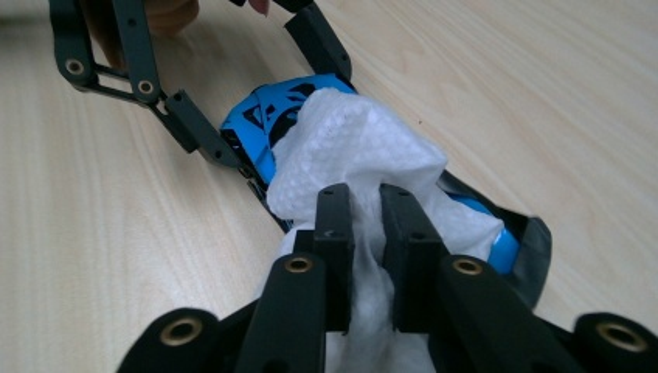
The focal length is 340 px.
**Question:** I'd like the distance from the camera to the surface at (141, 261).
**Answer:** 14.1 cm

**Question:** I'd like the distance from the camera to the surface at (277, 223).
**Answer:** 14.9 cm

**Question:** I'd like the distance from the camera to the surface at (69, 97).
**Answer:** 19.6 cm

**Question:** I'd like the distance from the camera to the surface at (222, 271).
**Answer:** 13.9 cm

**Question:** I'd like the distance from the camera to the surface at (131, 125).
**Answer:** 18.4 cm

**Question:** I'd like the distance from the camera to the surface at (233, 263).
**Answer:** 14.0 cm

